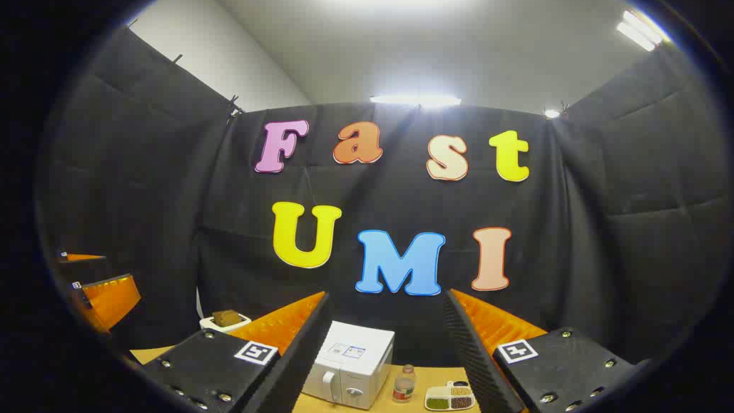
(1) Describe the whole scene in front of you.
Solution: Your two gripper fingers, black with orange parts, reach over a light wooden table holding a white boxy appliance, a small bottle and a sectioned dish. Behind the table hang black curtains with large colourful letters on them, and bright lights shine from the ceiling.
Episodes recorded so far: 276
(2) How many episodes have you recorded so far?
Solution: 276 episodes
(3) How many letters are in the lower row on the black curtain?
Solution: Three letters
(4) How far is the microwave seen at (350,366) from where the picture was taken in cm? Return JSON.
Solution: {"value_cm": 41.4}
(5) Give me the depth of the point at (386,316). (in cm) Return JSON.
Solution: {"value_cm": 78.3}
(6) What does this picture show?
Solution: It shows a wide-angle view past a robot gripper towards a table with a few items on it and a black curtain bearing the words "Fast UMI" in colourful letters.
